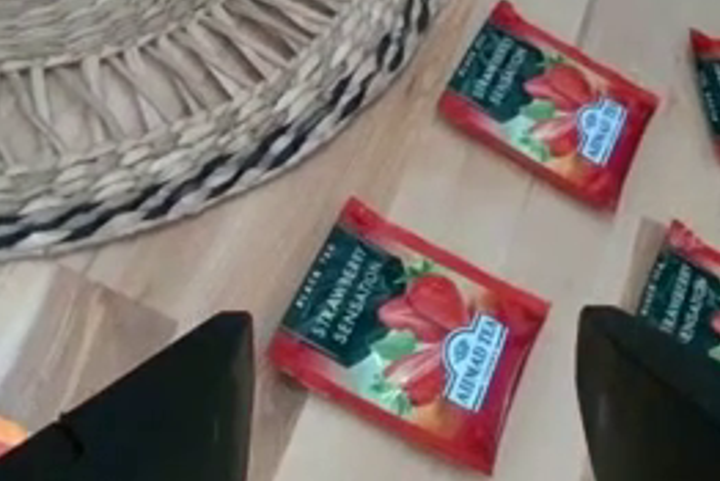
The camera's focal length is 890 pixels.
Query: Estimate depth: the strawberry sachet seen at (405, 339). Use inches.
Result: 10.9 in.
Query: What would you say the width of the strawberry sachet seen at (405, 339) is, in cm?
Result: 7.4 cm.
